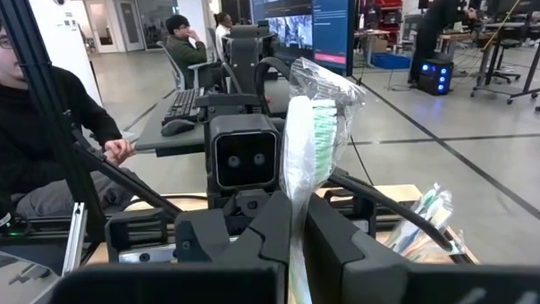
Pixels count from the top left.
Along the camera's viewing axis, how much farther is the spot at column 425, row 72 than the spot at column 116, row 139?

~3.32 meters

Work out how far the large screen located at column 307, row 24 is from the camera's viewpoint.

~0.93 meters

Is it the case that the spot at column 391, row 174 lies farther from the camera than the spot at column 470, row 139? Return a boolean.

false

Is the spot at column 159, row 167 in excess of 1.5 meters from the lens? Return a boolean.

true

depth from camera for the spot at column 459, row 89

~4.72 meters

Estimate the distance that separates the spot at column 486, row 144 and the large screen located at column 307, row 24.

~2.94 meters

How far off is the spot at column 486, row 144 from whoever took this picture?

~2.97 meters

